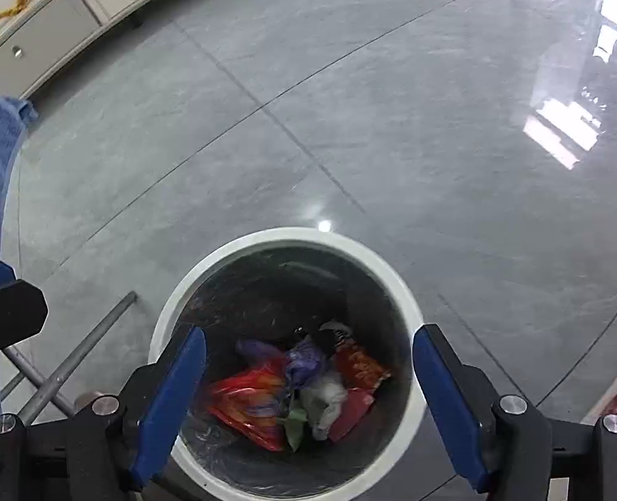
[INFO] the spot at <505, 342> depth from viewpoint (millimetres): 491
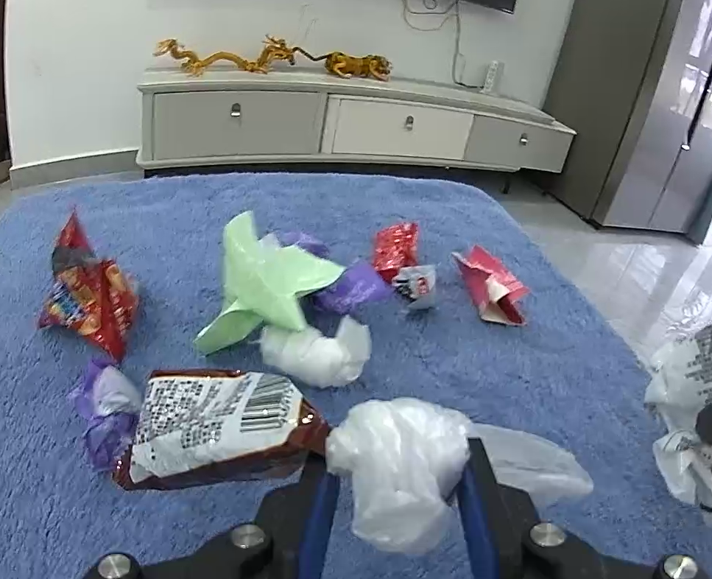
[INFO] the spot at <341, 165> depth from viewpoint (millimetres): 1782
